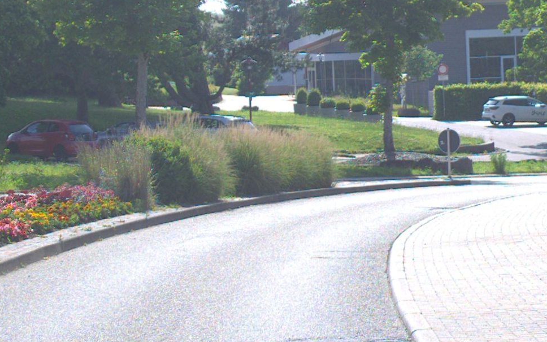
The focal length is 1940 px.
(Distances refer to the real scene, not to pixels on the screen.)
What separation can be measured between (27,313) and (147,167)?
13450 millimetres

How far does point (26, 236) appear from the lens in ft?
67.9

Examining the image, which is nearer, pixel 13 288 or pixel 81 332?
pixel 81 332

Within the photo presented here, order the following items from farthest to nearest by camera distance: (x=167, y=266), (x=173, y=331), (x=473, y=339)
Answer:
1. (x=167, y=266)
2. (x=173, y=331)
3. (x=473, y=339)

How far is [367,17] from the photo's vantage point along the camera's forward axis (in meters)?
58.2

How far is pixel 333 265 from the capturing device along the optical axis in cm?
1938

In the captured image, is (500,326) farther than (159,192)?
No

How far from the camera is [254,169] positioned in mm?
34127

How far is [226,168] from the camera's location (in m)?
31.0

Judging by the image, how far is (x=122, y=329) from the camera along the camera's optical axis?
13596mm

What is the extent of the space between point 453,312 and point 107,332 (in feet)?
8.33

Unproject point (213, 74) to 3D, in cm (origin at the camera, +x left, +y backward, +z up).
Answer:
(226, -7271, 358)

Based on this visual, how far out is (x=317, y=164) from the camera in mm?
36992

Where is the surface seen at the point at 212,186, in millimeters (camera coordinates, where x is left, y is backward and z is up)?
(952, -30442, -242)

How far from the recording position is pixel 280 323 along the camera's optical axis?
1386 cm

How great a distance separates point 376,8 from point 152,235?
35.5m

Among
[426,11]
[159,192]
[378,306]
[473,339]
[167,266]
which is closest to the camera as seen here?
[473,339]

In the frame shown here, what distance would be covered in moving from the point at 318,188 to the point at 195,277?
19272 millimetres

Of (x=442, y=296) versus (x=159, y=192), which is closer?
(x=442, y=296)

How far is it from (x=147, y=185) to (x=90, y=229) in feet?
14.9

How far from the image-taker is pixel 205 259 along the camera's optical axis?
2035 cm

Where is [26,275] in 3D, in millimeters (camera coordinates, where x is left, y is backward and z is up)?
(2294, -18097, -957)

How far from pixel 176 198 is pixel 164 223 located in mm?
3902
